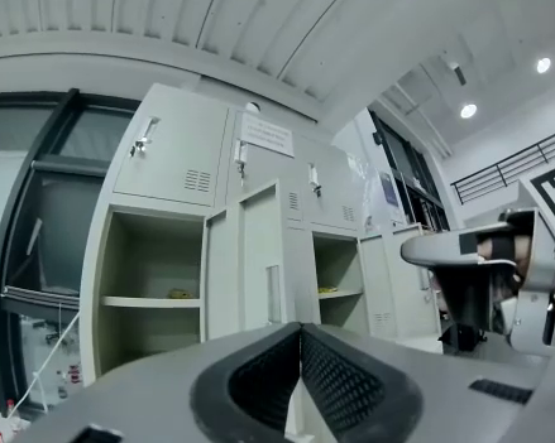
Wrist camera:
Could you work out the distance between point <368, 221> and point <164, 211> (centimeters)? 79.0 cm
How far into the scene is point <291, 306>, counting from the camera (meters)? 0.260 m
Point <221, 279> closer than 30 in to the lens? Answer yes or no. Yes
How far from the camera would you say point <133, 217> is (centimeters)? 45.0 cm
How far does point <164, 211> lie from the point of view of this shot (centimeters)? 44.3 cm
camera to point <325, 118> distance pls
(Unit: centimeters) 163.0 cm
